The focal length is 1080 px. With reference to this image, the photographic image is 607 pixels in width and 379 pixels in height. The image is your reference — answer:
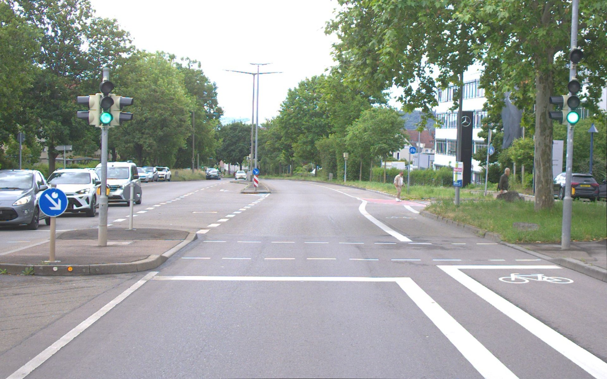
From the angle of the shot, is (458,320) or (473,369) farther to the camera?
(458,320)

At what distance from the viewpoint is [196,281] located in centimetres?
1435

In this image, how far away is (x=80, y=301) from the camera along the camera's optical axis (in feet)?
40.0

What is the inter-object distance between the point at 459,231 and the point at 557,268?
9.71 meters

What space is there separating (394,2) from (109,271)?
10535mm

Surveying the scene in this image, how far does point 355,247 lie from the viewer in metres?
20.7

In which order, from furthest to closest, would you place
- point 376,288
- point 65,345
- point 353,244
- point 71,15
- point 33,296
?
1. point 71,15
2. point 353,244
3. point 376,288
4. point 33,296
5. point 65,345

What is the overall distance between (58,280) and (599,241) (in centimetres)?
1218

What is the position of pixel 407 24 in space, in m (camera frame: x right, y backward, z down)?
(2.38, -24.32, -3.61)

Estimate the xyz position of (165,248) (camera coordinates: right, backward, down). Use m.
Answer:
(-2.42, -19.25, 1.11)

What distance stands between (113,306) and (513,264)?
304 inches

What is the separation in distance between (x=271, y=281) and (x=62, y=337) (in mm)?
5167

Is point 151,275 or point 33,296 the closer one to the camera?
point 33,296

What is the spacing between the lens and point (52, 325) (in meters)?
10.4

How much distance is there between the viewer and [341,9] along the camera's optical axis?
28.6 meters

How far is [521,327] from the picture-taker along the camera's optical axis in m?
10.6

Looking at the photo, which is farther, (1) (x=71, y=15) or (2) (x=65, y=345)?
(1) (x=71, y=15)

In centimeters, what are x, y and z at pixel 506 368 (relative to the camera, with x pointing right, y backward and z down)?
(158, -835, 140)

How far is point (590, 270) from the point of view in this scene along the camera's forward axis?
51.8 feet

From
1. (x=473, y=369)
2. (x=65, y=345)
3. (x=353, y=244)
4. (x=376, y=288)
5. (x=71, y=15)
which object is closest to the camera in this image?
(x=473, y=369)

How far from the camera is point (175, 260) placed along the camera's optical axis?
17596 mm

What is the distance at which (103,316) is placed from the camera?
36.2 feet

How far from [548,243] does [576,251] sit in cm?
213
